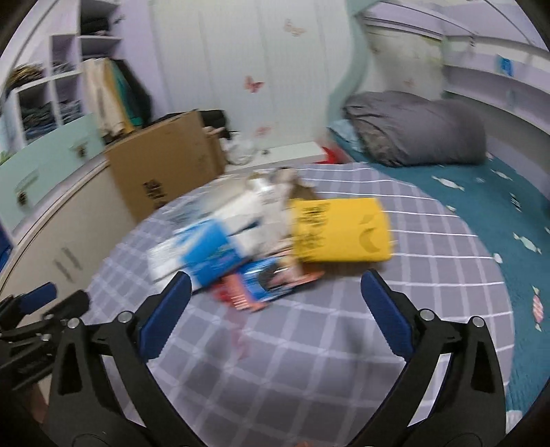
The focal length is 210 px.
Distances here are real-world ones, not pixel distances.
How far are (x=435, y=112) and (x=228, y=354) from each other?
1313mm

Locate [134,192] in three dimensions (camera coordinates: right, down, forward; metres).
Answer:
(-0.709, -0.099, 0.892)

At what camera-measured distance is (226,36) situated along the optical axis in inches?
41.29

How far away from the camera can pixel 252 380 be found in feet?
0.41

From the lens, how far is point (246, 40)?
1.08 meters

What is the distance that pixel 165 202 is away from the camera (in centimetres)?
94.3

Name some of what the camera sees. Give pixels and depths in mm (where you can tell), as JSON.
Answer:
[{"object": "blue box", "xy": [210, 254], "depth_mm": 196}, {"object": "yellow packet", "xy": [339, 232], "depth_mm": 173}, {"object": "blue wrapper", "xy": [268, 284], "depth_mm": 190}, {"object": "teal sheet", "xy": [488, 213]}]

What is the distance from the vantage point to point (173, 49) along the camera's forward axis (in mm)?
1045

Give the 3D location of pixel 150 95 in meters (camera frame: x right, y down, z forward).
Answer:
(-0.892, -0.824, 1.143)

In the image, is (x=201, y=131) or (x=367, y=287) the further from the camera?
(x=201, y=131)

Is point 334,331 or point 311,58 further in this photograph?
point 311,58

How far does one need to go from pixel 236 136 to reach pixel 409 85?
1435 millimetres

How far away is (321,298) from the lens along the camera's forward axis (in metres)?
0.18

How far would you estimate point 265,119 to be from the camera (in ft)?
4.68

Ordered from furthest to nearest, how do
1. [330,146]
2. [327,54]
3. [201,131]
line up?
[330,146]
[327,54]
[201,131]

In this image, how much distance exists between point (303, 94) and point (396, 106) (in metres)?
0.65

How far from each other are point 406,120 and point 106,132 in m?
1.59

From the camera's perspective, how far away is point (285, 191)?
233 mm
